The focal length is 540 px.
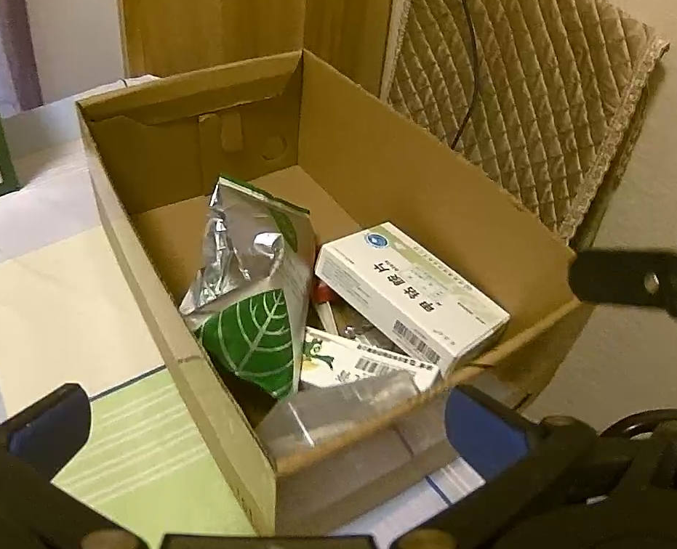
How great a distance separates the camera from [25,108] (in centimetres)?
126.4

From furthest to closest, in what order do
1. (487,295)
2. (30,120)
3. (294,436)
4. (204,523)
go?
(30,120) → (487,295) → (204,523) → (294,436)

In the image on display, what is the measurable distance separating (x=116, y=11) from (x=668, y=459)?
0.746 meters

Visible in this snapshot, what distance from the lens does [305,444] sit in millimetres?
210

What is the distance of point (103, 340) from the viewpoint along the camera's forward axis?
0.379 m

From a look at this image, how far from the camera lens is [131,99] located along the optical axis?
39.5 centimetres

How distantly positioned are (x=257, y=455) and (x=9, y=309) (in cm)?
30.3

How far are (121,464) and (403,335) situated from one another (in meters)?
0.197

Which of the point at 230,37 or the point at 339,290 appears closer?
the point at 339,290

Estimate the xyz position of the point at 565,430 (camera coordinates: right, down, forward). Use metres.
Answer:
(0.043, 0.029, 0.092)

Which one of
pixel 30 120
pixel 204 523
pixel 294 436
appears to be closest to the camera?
pixel 294 436

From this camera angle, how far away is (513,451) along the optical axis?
100 mm

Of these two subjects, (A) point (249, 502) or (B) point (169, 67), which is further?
(B) point (169, 67)

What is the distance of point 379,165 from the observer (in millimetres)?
433

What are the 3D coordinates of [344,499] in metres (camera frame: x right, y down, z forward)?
(0.005, 0.114, 0.258)

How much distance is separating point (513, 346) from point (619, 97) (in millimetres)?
511

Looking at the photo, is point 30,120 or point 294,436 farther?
point 30,120

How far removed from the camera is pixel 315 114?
48.4cm

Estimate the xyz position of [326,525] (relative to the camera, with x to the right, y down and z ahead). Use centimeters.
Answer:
(-0.4, 14.0, 28.1)

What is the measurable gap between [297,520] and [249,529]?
69 millimetres

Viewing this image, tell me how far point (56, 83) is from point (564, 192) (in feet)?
3.470

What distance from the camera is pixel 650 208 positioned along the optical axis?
0.692m

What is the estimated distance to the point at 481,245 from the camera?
1.190 feet
